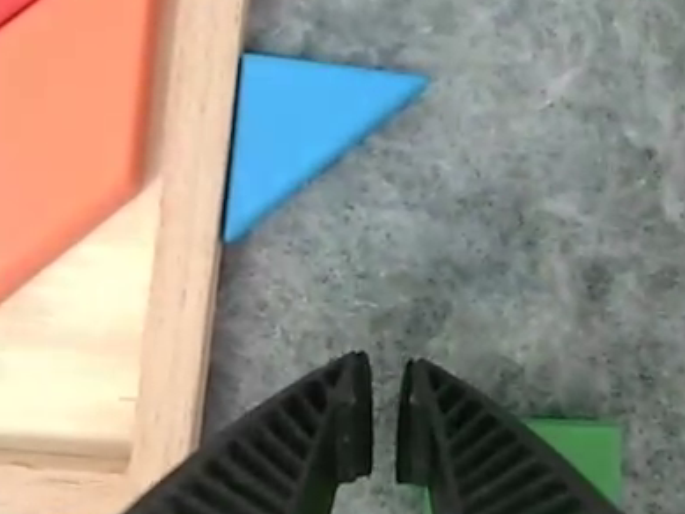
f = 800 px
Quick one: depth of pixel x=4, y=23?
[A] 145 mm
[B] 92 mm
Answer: A
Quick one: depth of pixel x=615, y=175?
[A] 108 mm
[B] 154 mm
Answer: B
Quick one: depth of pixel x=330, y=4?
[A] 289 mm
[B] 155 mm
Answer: B
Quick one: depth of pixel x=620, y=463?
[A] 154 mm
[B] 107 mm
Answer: A
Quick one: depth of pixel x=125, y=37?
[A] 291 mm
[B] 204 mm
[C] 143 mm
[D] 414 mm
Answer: C
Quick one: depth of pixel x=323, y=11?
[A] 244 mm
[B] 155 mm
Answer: B
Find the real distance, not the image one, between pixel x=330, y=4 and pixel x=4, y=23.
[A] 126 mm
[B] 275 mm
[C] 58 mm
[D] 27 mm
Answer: C
